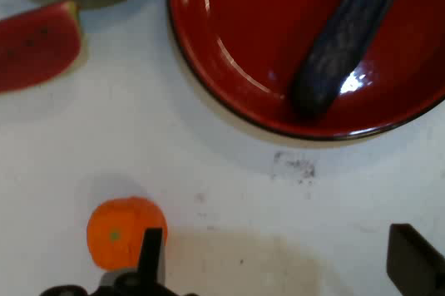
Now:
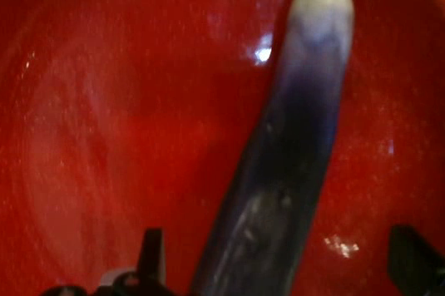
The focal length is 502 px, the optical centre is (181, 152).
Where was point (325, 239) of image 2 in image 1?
[394, 40]
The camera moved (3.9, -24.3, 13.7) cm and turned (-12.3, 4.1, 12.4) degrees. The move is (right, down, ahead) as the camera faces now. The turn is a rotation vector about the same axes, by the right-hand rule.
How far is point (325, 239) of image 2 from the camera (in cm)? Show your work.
Same point in image 1: (394, 40)
Lens distortion: small
Without the rotation = (394, 40) rotated by (12.3, -4.1, -12.4) degrees = (326, -119)
Disparity in y = -119 - 239 = -358 px
Pixels from centre = -119 - 152 = -271 px
Depth = (focal length * move down - pixels from centre * move ahead) / disparity = (502 * (-24.3) - (-271) * 13.7) / (-358) = (-12198.6 - (-3712.7)) / (-358) = -8485.9 / (-358) = 23.7 cm
